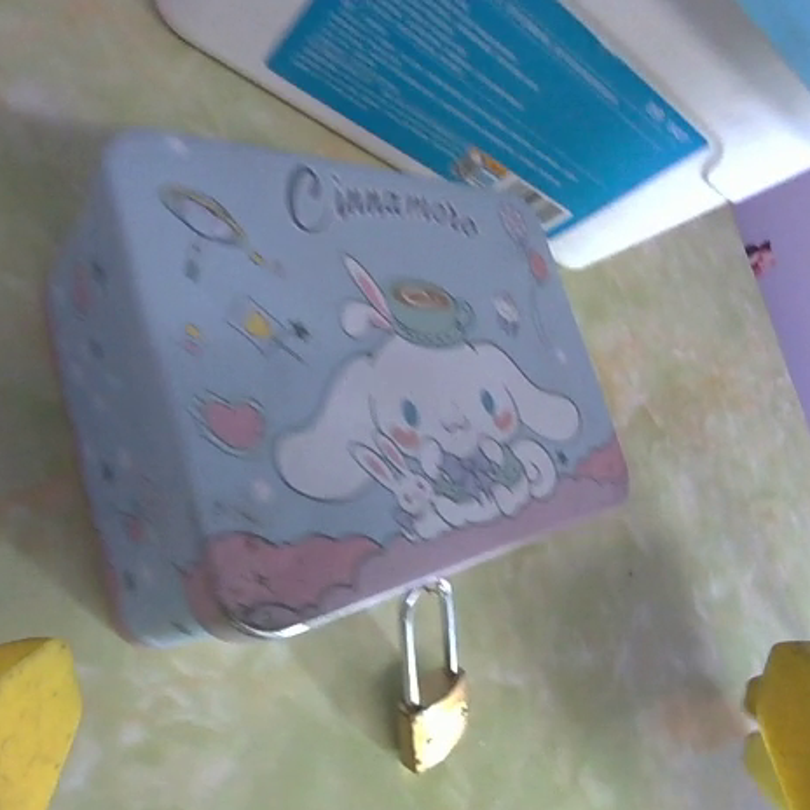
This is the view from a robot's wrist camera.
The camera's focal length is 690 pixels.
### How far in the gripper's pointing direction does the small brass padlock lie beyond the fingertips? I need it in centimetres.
About 8.9 centimetres.

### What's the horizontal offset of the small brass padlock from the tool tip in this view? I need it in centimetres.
Right by 0.6 centimetres.

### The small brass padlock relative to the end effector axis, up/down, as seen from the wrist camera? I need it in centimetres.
Down by 13.0 centimetres.

